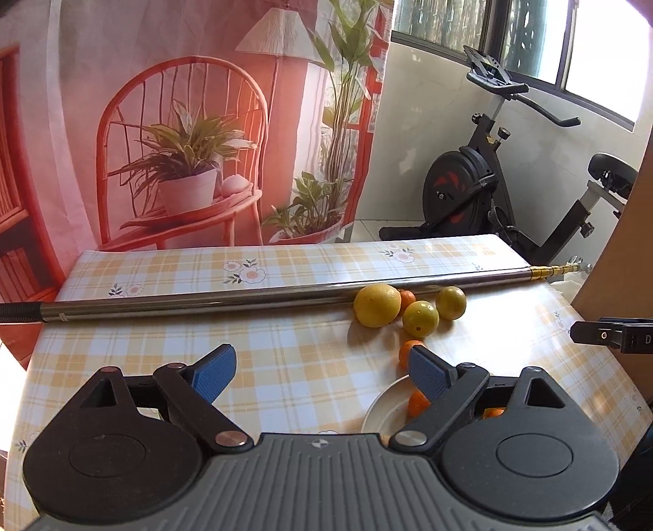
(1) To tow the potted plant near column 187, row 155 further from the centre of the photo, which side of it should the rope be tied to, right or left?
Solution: Left.
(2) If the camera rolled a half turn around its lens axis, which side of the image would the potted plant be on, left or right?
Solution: Right.
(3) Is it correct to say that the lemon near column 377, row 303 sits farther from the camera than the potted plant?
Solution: No.
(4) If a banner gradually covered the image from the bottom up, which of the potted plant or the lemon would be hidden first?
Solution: The lemon.
